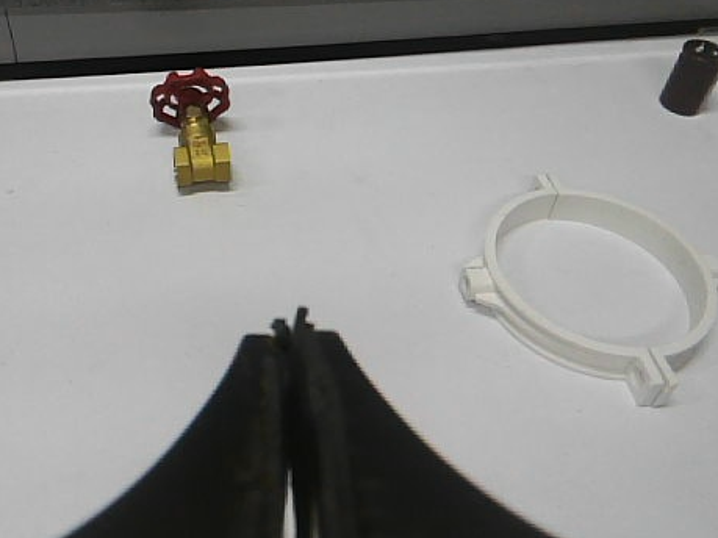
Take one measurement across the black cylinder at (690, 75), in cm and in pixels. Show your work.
Real span ≈ 2.9 cm
Opposite edges: (674, 67), (712, 86)
Apparent span = √((712 - 674)² + (86 - 67)²) = 42 px
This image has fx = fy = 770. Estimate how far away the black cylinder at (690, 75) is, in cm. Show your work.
Depth = focal length × real span / apparent span = 770 × 2.9 / 42 = 53.2 cm
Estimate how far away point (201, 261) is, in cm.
43.3
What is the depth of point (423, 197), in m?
0.48
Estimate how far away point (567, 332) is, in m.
0.39
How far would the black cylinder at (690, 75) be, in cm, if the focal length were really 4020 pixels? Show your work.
Depth = focal length × real span / apparent span = 4020 × 2.9 / 42 = 277.6 cm
